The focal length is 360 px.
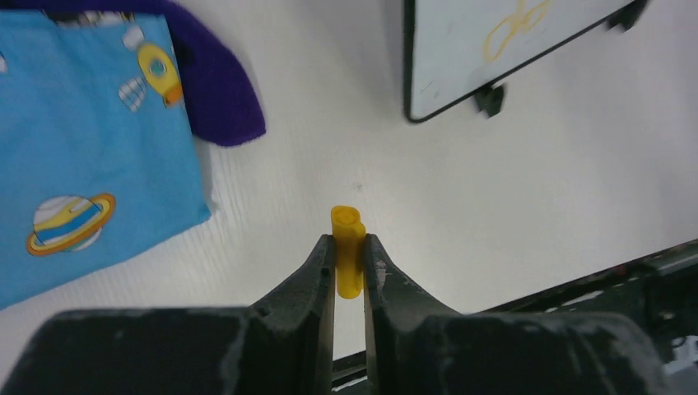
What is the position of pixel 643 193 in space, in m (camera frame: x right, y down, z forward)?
(0.296, -0.005, 0.361)

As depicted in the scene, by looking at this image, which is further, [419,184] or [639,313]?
[639,313]

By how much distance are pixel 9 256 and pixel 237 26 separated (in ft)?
0.71

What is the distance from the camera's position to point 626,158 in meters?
0.35

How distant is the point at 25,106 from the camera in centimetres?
21.1

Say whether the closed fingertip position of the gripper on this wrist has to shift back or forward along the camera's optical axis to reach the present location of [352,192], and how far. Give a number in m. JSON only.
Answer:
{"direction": "forward", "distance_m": 0.143}

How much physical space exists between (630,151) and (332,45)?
31.0 centimetres

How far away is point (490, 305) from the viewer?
0.34 metres

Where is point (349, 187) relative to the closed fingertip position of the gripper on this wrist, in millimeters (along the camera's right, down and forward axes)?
(-2, -28, 141)

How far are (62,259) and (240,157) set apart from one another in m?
0.14

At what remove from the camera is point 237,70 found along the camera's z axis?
23.6 cm

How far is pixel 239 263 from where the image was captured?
279 millimetres

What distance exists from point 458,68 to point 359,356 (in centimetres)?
24.7

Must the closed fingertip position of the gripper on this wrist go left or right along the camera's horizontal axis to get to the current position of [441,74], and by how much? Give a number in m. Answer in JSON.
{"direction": "right", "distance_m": 0.060}

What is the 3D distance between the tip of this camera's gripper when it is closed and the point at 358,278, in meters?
0.02

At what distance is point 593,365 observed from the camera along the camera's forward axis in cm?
3.1

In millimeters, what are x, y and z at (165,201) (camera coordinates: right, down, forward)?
(-130, 2, 243)

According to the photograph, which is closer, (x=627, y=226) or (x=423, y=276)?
(x=423, y=276)

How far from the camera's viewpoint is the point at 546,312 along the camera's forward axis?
0.35m

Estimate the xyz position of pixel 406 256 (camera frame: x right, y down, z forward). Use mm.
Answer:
(45, 50, 309)

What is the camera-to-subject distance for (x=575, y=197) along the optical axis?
1.124 feet

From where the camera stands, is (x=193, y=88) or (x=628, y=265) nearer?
(x=193, y=88)

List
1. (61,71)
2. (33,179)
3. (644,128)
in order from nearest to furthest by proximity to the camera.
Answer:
(61,71)
(33,179)
(644,128)

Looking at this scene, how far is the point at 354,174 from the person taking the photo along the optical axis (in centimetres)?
29.0

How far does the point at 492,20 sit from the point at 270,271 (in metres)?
0.24

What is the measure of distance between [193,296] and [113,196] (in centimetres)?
9.3

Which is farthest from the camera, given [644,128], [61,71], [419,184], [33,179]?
[644,128]
